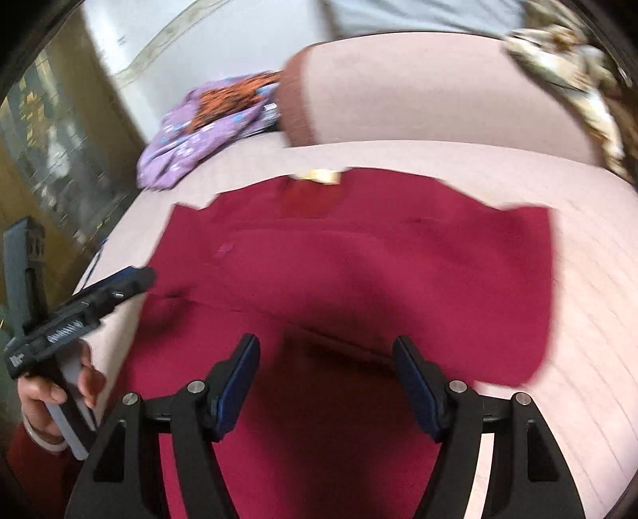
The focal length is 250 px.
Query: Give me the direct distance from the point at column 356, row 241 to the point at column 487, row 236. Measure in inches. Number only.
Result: 4.4
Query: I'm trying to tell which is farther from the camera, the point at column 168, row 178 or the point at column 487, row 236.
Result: point at column 168, row 178
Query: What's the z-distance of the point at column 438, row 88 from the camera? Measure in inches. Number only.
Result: 11.6
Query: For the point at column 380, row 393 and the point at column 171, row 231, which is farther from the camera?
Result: point at column 171, row 231
